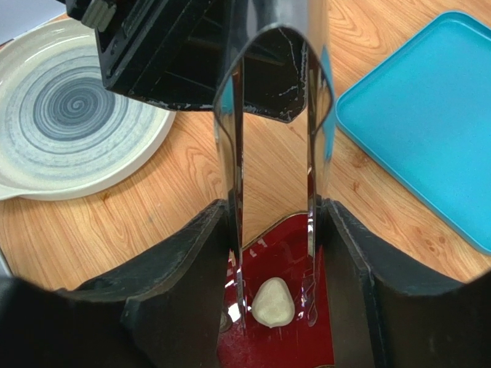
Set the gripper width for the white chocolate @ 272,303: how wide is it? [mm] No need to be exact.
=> roughly 29 millimetres
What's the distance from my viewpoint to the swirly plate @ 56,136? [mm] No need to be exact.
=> The swirly plate @ 56,136 sits about 343 millimetres away.
